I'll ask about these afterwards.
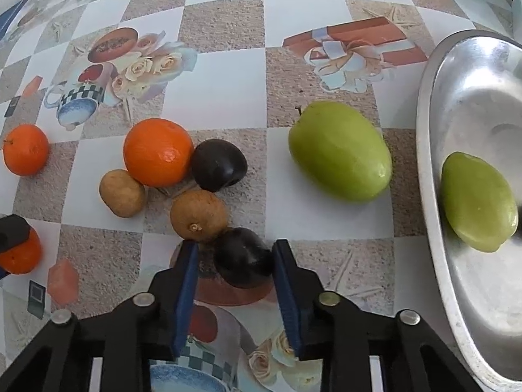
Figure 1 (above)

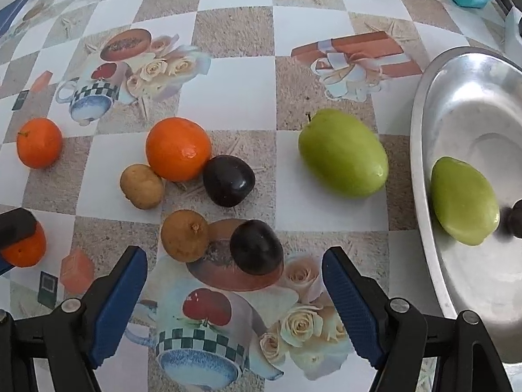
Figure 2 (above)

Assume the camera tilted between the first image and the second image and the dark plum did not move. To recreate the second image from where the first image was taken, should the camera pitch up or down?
down
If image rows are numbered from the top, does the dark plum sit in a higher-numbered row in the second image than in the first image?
no
